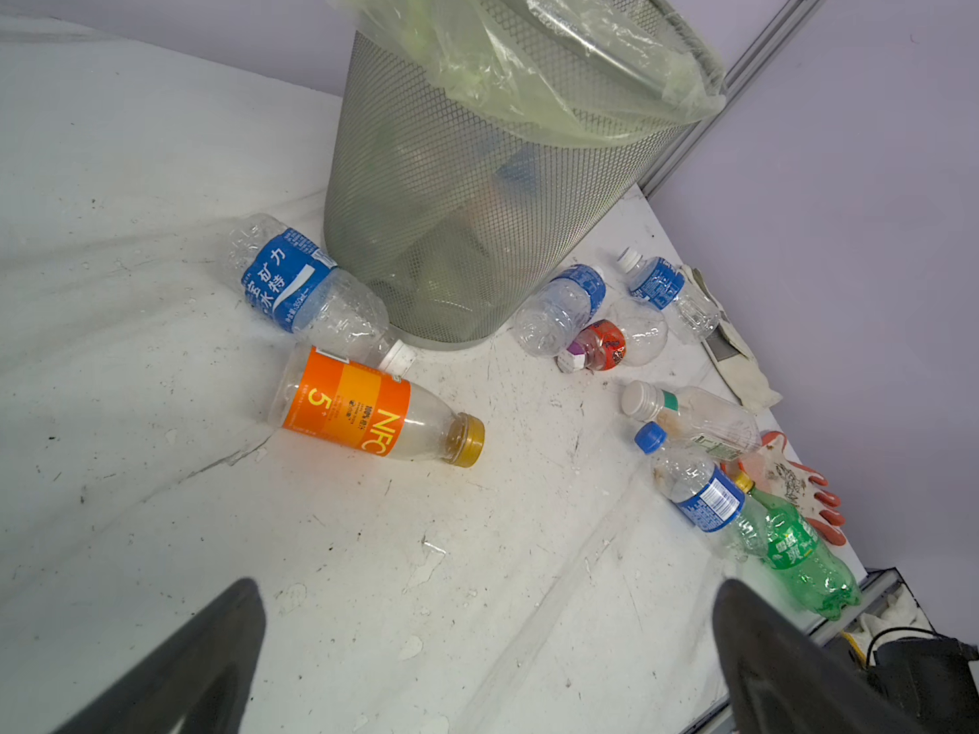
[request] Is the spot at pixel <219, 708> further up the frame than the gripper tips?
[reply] No.
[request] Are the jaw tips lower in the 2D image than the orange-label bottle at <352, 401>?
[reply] Yes.
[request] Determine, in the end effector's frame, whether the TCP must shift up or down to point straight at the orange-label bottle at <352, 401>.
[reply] Down.
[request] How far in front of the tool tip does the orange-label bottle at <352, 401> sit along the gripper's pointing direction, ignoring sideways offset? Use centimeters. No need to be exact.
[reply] 20 centimeters.
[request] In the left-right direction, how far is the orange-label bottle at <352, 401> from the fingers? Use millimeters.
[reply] 93 millimeters to the left.
